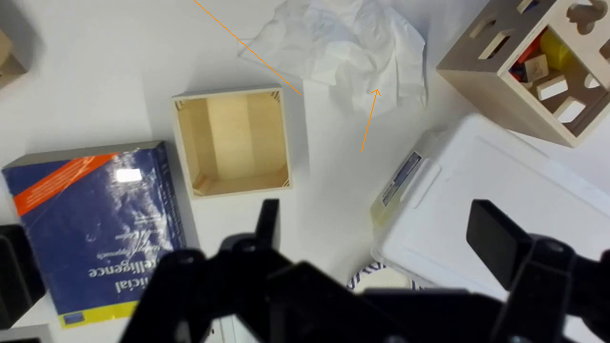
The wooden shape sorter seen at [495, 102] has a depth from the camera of 44.4 centimeters.
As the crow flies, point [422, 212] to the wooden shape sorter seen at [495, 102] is 17.1 centimeters.
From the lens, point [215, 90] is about 46.4 centimeters away.
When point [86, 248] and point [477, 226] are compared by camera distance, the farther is point [86, 248].
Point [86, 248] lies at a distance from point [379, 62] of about 45.8 centimeters.
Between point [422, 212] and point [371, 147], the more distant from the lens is point [371, 147].
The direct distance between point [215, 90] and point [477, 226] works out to 39.2 centimeters.
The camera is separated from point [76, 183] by 44.1 centimeters.
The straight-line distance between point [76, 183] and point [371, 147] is 39.7 centimeters.
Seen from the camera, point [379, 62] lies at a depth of 45.0 centimeters.
